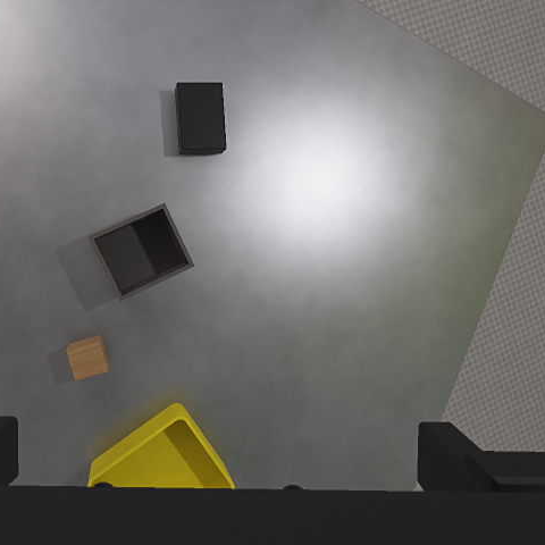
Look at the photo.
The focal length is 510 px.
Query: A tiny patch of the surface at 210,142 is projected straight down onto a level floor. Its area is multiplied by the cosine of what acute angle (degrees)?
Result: ~1°.
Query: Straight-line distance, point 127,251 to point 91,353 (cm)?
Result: ~9.8 cm.
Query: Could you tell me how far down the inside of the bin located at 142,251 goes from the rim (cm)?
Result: ~4.6 cm.
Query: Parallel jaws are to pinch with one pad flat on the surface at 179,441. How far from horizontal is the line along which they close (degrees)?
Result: ~90°.
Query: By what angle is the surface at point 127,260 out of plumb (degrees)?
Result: ~90°.
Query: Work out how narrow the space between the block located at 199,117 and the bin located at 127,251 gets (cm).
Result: ~5.3 cm.
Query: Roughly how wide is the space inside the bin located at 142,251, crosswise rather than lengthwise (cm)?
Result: ~5.3 cm.
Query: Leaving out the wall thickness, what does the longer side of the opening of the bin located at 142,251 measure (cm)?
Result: ~6.3 cm.
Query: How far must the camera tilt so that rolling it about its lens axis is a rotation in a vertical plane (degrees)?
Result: ~74°.
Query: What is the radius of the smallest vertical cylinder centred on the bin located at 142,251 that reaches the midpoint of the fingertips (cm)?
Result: ~5.2 cm.
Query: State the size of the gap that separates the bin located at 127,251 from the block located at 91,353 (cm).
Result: ~4.0 cm.
